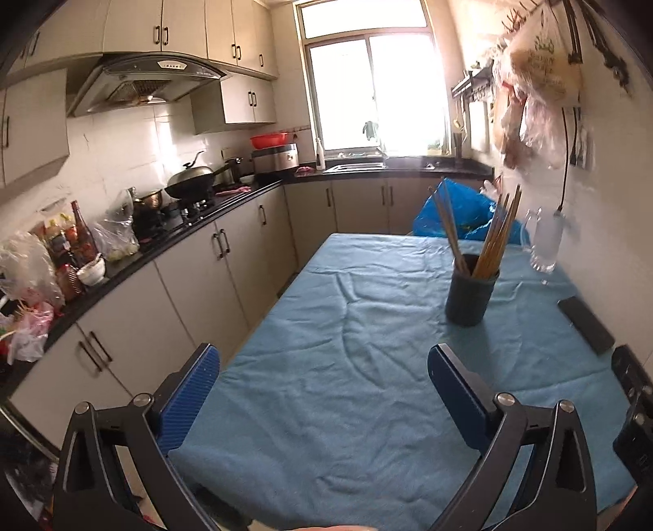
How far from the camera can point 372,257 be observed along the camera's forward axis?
24.43 inches

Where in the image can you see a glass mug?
(545, 241)

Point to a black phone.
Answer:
(586, 325)

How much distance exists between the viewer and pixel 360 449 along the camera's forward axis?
22.8 centimetres

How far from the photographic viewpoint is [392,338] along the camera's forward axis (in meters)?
0.378

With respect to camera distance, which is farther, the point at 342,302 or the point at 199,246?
the point at 199,246

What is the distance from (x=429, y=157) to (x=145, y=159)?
81.08 inches

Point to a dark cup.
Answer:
(469, 292)

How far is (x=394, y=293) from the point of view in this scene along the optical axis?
482 mm

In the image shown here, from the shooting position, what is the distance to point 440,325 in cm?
38.5

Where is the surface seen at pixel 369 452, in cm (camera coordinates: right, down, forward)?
(4.9, 19.8, 22.3)

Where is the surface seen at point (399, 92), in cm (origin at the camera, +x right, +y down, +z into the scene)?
(62.4, -151.6, 162.9)

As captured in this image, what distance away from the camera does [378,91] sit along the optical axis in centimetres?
168.3

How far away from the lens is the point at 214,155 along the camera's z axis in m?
1.683

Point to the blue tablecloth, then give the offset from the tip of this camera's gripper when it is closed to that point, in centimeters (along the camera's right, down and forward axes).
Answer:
(327, 347), offset (0.4, 8.0, 24.7)

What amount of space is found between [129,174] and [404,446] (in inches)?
64.03

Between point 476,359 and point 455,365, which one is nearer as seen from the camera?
point 455,365

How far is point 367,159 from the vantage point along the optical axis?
75.85 inches

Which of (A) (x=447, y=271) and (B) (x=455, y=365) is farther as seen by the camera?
(A) (x=447, y=271)

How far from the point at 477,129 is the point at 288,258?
66.82 inches

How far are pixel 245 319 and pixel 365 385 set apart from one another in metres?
1.197
